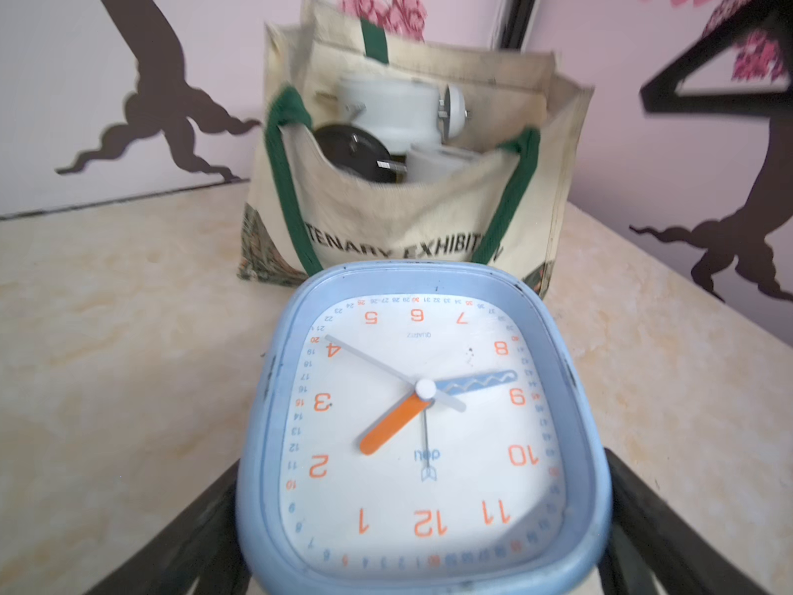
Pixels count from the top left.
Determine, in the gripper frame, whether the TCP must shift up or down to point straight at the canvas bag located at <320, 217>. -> up
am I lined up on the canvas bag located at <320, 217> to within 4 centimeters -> no
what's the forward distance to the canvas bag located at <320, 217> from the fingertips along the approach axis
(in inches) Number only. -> 6.1
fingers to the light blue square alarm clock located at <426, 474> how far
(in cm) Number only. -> 0.7
